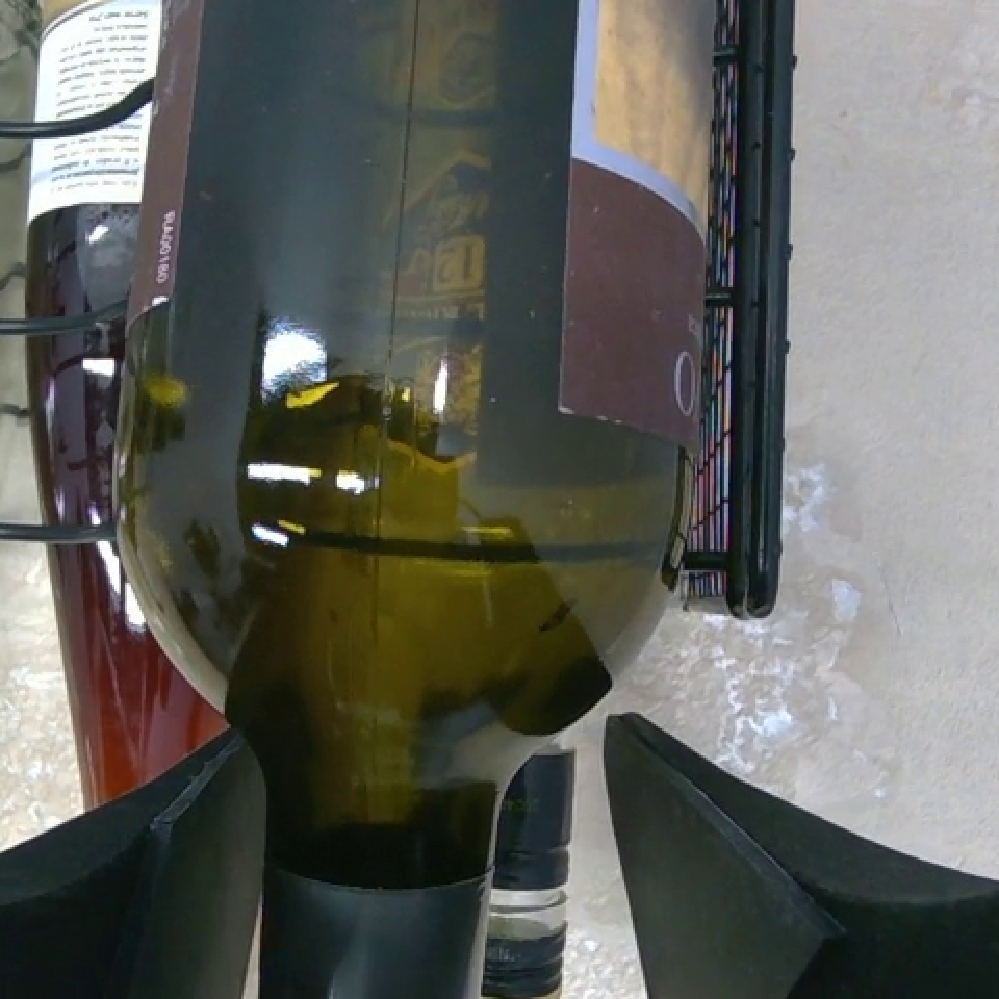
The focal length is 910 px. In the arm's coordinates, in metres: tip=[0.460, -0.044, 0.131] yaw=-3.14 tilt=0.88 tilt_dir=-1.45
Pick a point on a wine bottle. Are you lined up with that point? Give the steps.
Wine bottle: pixel (142, 716)
Going straight down, the gripper lands at: (440, 733)
Gap right in the image ≈ -0.083 m
Gap up in the image ≈ -0.004 m
Image right, in the arm's axes = (cos(yaw), sin(yaw)) = (cos(-3.14), sin(-3.14)) = (-1.000, -0.002)
Image up, in the arm's axes = (-sin(yaw), cos(yaw)) = (0.002, -1.000)
Move = gap right × image right + gap up × image up = -0.083 × (-1.000, -0.002) + (-0.004) × (0.002, -1.000) = (0.083, 0.004) m
Goal = tip + move = (0.460, -0.044) + (0.083, 0.004) = (0.543, -0.040) m
Distance to move = √(0.083² + 0.004²) = 0.083 m
Lined up (within 0.02 m)? 0.083 ≥ 0.02, so no
